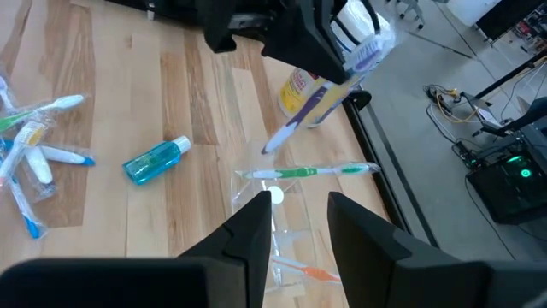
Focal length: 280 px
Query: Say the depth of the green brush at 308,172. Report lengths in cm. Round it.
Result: Around 35 cm
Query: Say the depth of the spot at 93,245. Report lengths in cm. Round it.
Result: Around 30 cm
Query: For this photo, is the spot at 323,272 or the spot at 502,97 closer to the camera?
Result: The spot at 323,272
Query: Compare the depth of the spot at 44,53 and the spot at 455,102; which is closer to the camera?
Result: The spot at 44,53
